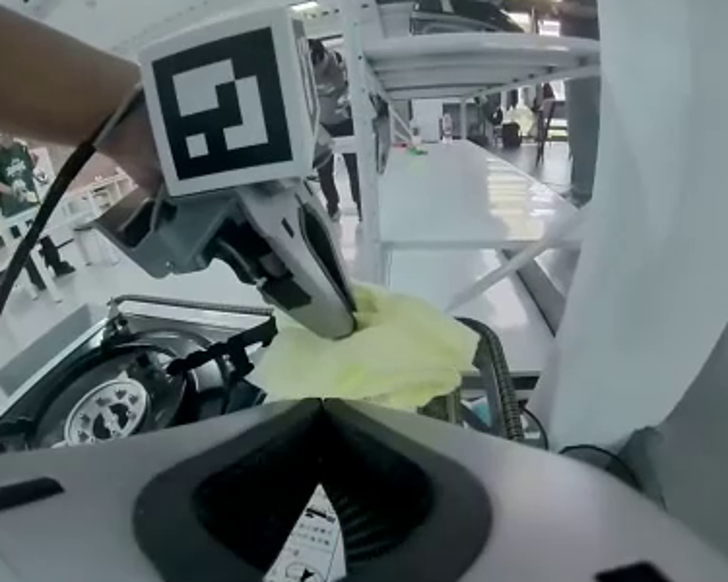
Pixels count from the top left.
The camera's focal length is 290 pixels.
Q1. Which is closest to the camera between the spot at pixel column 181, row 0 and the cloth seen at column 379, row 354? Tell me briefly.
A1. That's the cloth seen at column 379, row 354.

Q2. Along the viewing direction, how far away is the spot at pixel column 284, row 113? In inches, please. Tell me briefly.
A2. 3.7 inches.

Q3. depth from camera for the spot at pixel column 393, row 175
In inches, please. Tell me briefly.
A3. Its depth is about 48.8 inches.

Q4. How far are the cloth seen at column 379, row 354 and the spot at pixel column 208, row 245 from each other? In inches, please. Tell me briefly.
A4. It's about 4.6 inches.

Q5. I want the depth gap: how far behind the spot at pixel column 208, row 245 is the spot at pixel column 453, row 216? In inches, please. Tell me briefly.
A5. About 25.3 inches further away.

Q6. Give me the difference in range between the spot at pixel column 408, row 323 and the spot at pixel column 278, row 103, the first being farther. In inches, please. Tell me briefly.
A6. By about 4.1 inches.

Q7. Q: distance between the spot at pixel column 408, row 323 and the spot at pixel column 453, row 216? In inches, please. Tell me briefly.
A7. Close to 26.2 inches.

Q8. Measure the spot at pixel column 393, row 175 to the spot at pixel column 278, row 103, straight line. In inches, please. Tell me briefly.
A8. Just about 48.8 inches.

